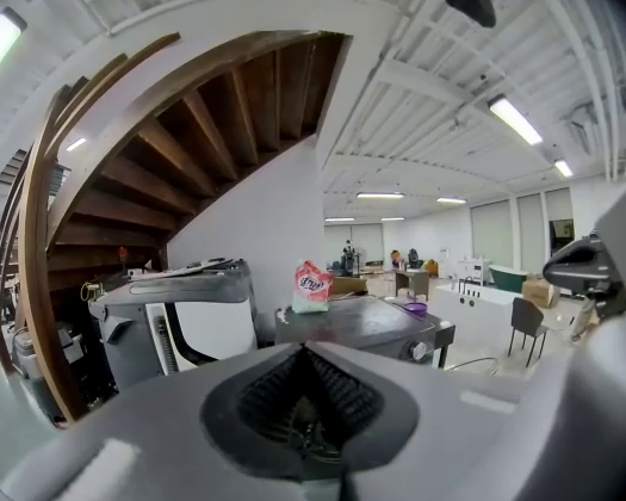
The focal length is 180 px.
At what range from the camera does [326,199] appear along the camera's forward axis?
469.2 centimetres

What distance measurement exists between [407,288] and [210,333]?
15.777ft

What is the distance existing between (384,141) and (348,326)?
99.70 inches

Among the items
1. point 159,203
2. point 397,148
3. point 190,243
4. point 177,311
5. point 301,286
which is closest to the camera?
point 177,311

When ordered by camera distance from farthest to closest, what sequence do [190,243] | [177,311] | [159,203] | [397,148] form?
[397,148] > [190,243] > [159,203] > [177,311]

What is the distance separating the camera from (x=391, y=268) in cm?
592.1

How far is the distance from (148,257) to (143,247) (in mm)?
139

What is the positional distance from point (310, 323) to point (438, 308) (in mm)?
3441

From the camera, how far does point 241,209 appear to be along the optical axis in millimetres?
1752

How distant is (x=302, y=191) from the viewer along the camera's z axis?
192.0 centimetres

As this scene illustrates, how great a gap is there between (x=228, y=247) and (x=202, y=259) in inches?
12.58

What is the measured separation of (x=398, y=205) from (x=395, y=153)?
265.4 centimetres

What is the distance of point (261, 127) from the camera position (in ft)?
4.35

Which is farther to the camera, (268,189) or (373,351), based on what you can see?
(268,189)

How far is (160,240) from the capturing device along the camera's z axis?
1.53 metres

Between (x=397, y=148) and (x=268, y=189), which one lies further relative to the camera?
(x=397, y=148)

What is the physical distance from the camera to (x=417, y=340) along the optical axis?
1.806ft

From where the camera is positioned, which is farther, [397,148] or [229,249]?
[397,148]

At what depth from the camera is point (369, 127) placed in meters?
1.91

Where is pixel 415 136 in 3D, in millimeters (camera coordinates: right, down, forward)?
(1401, -1531, 2050)

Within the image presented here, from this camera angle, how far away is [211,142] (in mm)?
988

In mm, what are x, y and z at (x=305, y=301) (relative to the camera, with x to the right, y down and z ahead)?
(-33, 245, 845)

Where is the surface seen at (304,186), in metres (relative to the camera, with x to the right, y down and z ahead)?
(-0.086, -0.706, 1.924)
